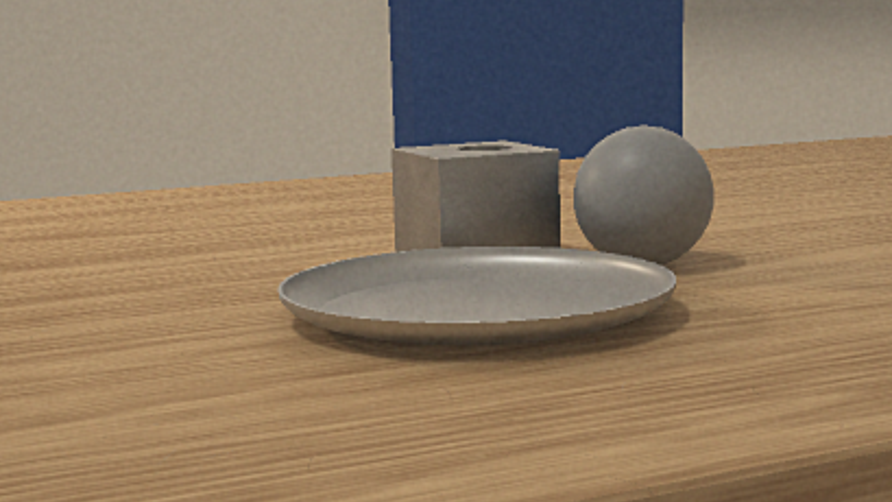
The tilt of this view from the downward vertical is 80 deg.
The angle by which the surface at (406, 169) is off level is 90 deg.
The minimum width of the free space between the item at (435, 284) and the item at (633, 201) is 18 millimeters.
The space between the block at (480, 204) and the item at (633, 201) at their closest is 11 millimeters.
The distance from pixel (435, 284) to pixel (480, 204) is 65 millimeters.
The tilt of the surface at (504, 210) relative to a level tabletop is 90 deg.
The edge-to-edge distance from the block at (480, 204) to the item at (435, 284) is 16 millimeters.
